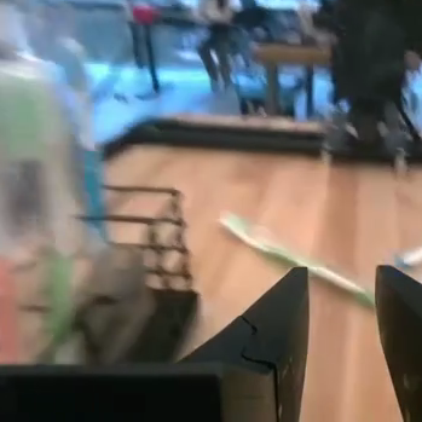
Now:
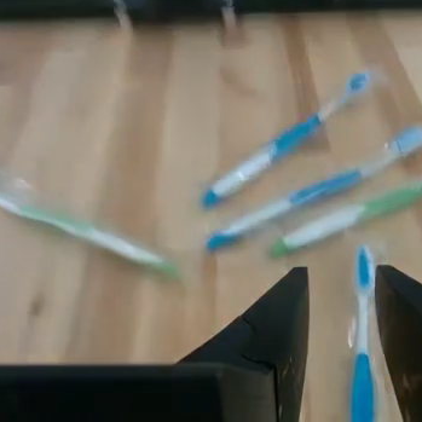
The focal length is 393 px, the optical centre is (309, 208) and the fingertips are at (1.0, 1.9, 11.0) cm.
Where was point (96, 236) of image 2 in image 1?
[317, 269]
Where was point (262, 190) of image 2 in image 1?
out of view
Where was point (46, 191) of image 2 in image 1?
[282, 240]
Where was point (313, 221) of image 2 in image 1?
out of view
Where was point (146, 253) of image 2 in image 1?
[353, 285]
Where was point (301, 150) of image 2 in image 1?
out of view
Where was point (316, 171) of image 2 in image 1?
out of view
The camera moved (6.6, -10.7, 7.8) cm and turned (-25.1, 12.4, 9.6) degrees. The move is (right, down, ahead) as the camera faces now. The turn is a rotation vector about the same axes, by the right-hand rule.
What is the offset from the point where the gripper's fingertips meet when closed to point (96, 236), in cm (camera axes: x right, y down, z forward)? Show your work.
In image 1: (317, 269)
Lens distortion: small
Without the rotation = (317, 269) rotated by (25.1, -12.4, -9.6) degrees = (224, 98)
Shift in y = 98 − 236 = -138 px
Pixels from centre = 98 − 208 = -110 px
Depth = (focal length × move down − pixels from centre × move ahead) ÷ shift = (393 × (-10.7) − (-110) × 7.8) ÷ (-138) = (-4205.1 − (-858)) ÷ (-138) = -3347.1 ÷ (-138) = 24.3 cm
Right of the camera = (x − centre x) × depth ÷ focal length = (96 − 309) × 24.3 ÷ 393 = -13.2 cm
Down from the camera = (y − centre y) × depth ÷ focal length = (236 − 208) × 24.3 ÷ 393 = 1.7 cm
Offset = (right, down, depth) − fingertips = (-13.2, 1.7, 24.3) − (1.0, 1.9, 11.0) = (-14.2, -0.2, 13.3) cm
Between the fingers? no
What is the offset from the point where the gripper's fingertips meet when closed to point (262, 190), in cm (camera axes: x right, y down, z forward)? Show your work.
In image 1: out of view, so can't triangulate
Depth ≈ 27.9 cm
Right of the camera = (x − centre x) × depth ÷ focal length = (262 − 309) × 27.9 ÷ 393 = -3.3 cm
Down from the camera = (y − centre y) × depth ÷ focal length = (190 − 208) × 27.9 ÷ 393 = -1.3 cm
Offset = (right, down, depth) − fingertips = (-3.3, -1.3, 27.9) − (1.0, 1.9, 11.0) = (-4.3, -3.2, 16.9) cm
Between the fingers? no
